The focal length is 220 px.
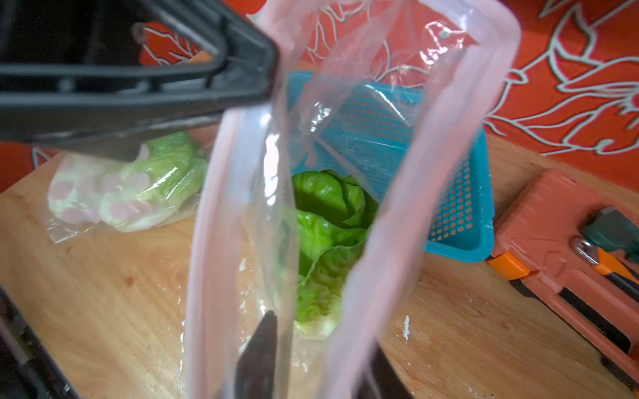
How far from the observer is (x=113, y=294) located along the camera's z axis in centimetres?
34.0

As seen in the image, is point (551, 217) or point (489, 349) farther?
point (551, 217)

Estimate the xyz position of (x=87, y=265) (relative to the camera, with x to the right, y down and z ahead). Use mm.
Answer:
(-365, 107, 362)

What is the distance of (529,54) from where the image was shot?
374mm

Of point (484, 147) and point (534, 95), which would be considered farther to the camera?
point (534, 95)

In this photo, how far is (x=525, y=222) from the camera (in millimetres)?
322

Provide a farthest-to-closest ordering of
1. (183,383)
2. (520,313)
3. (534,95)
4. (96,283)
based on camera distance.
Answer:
(534,95), (96,283), (520,313), (183,383)

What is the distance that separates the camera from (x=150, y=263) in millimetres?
361

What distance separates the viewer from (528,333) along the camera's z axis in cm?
30.4

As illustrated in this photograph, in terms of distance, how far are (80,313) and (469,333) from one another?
557 mm

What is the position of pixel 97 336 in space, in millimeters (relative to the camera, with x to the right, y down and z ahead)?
(-302, 187, 314)

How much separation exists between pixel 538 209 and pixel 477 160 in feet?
0.405

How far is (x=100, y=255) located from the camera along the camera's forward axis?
36.8 centimetres

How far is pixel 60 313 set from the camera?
329 millimetres

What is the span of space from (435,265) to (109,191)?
0.502 m

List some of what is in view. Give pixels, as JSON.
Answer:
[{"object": "green chinese cabbage", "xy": [328, 234]}]

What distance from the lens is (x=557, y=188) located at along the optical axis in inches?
13.64

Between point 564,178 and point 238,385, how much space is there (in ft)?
1.700
